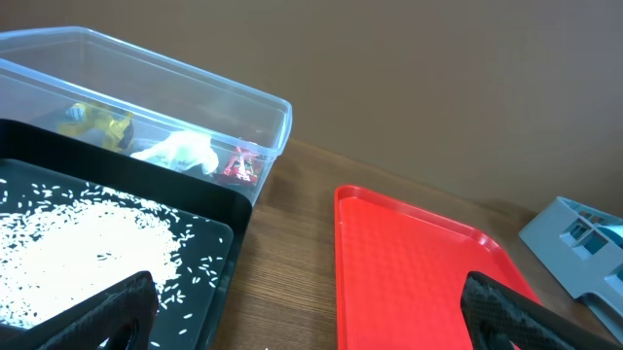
How far should the end effector advance along its axis to be level with the black tray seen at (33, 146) (cm)? No need to be exact.
Answer:
Around 22 cm.
What's the sideways correction so the jaws line up with the black tray (cm)? No need to be exact.
Answer:
Left by 27 cm.
